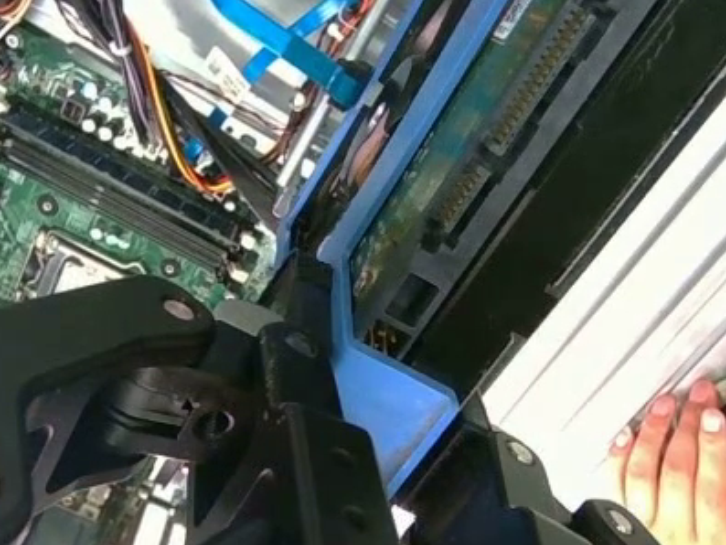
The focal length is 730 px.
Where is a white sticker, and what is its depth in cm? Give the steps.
Pixel: (220, 66)
Edge pixels: (210, 51), (243, 100)
Apparent size = sqrt((243 - 210)^2 + (100 - 51)^2) = 59 px
Physical size: about 2.6 cm
Depth = focal length * physical size / apparent size = 730 * 2.6 / 59 = 32.2 cm
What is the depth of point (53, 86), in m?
0.372
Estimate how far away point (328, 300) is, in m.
0.144
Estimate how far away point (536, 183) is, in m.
0.126
